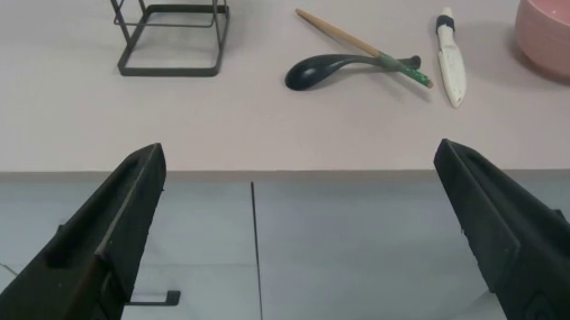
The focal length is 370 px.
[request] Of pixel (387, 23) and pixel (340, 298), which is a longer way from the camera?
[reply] pixel (340, 298)
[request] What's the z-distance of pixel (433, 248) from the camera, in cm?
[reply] 49.6 centimeters
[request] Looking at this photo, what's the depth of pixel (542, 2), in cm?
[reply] 47.0 centimeters
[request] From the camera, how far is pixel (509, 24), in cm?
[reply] 54.1 centimeters
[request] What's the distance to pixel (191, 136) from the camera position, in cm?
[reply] 34.5 centimeters
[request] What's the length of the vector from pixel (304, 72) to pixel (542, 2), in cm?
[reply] 32.6 centimeters
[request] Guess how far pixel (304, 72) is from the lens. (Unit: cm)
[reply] 39.3 centimeters
